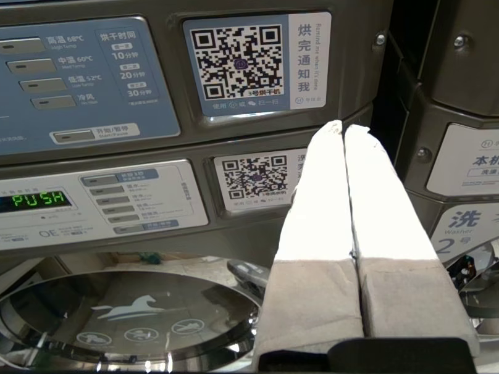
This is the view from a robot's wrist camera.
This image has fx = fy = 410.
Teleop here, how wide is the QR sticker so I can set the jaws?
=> around 100 mm
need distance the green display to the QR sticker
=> around 250 mm
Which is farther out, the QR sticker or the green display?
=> the green display
